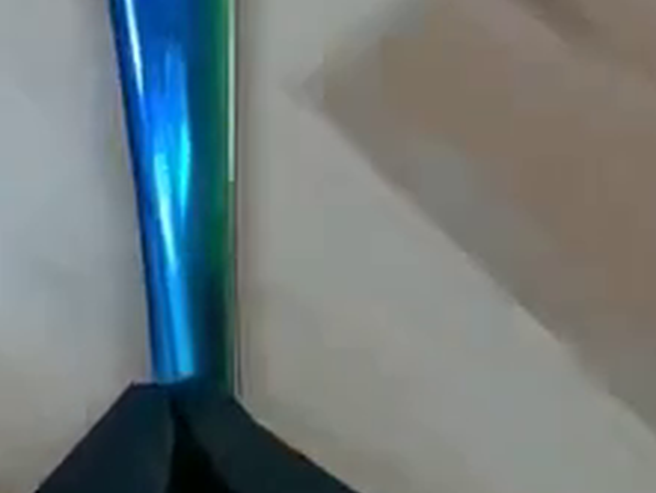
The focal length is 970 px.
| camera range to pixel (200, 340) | 4.0 inches |
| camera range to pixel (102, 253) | 4.1 inches |
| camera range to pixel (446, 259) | 4.2 inches |
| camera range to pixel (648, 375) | 4.1 inches |
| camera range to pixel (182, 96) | 4.1 inches |
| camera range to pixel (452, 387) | 4.1 inches |
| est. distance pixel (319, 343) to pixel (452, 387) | 0.6 inches |
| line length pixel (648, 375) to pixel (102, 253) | 2.2 inches |
